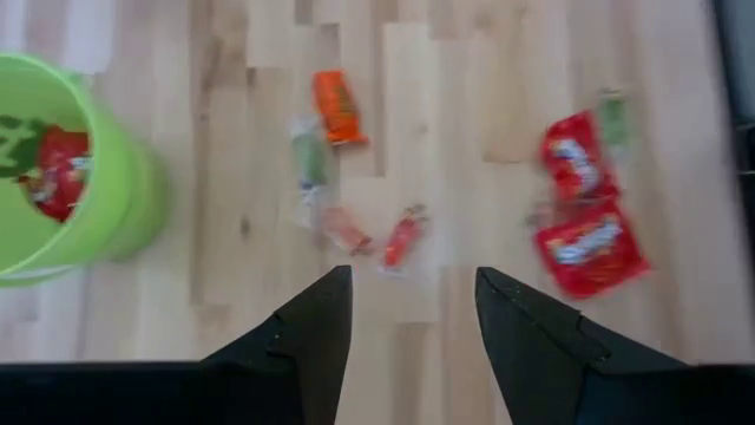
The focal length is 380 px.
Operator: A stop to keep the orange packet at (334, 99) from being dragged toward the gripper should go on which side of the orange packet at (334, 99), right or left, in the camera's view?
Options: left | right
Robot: right
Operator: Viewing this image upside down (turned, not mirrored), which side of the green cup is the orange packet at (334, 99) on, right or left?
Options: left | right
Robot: left
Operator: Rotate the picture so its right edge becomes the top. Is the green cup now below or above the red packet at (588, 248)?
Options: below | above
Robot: below
